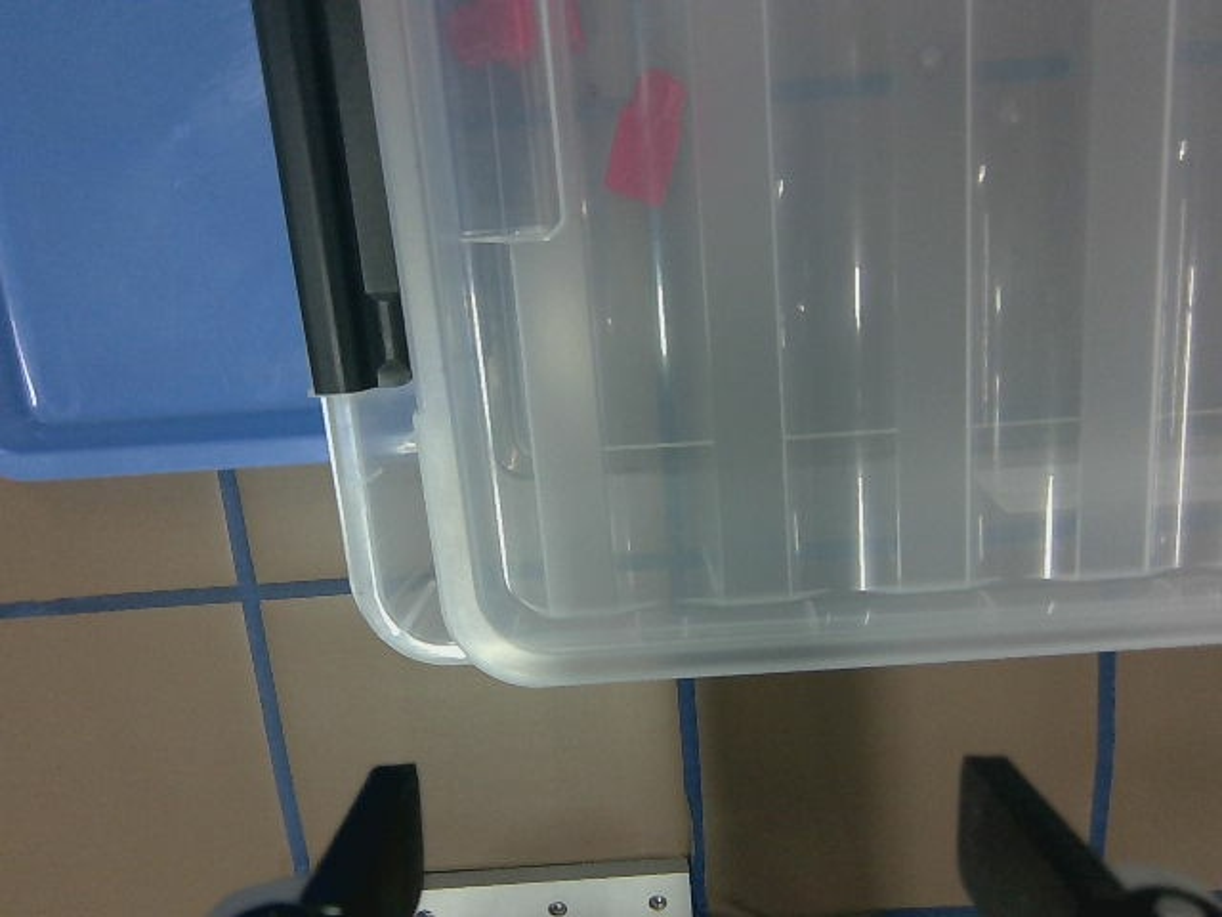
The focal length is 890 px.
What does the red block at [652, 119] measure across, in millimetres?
20 millimetres.
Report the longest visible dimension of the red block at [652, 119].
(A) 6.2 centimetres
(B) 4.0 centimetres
(B)
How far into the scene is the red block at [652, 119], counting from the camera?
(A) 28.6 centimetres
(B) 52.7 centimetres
(A)
